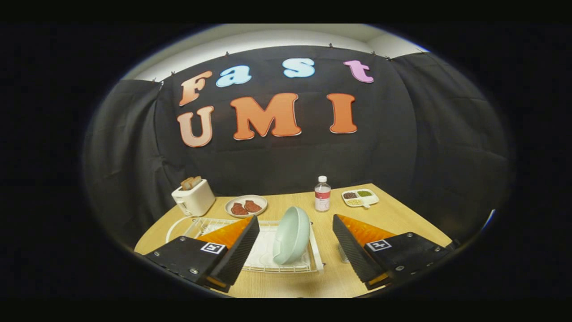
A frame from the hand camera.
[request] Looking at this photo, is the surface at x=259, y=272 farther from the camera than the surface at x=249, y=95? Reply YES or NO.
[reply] NO
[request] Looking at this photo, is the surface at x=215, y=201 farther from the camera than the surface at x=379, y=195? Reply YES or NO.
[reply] YES
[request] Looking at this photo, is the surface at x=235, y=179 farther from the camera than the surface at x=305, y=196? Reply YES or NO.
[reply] YES
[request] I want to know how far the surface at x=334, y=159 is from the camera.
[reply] 738 millimeters
